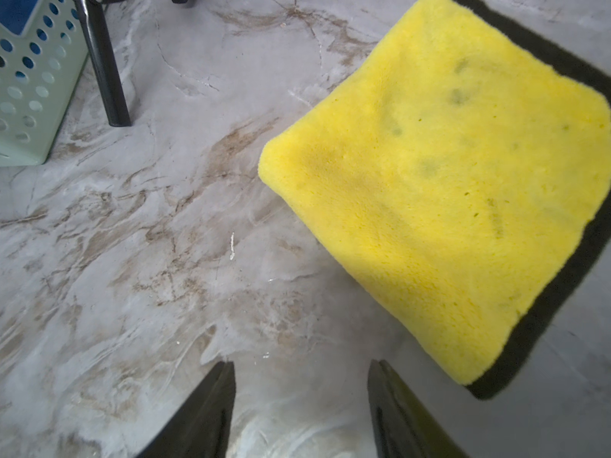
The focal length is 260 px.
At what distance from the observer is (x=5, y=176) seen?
0.241 meters

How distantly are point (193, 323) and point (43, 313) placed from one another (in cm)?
12.6

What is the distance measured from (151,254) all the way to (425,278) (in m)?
0.177

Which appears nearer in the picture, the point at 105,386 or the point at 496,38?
the point at 496,38

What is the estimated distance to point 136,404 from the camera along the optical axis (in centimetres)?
15.4

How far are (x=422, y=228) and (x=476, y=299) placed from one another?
0.037 m

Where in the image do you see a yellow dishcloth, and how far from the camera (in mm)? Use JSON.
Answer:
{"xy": [437, 189], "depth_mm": 135}

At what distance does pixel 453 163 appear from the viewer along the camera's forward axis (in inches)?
5.37

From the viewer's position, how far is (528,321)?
10.7cm

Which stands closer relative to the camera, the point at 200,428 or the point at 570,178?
the point at 200,428

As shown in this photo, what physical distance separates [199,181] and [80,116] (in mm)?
160

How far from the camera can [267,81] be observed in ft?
0.669

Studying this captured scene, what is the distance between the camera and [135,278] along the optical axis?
7.05 inches

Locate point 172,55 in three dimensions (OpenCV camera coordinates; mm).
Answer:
(-125, -151, 238)

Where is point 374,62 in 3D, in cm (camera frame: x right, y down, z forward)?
(4.0, -8.9, 14.7)

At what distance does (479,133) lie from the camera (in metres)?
0.137

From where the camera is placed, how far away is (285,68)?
203 mm

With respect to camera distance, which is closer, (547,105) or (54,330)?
(547,105)
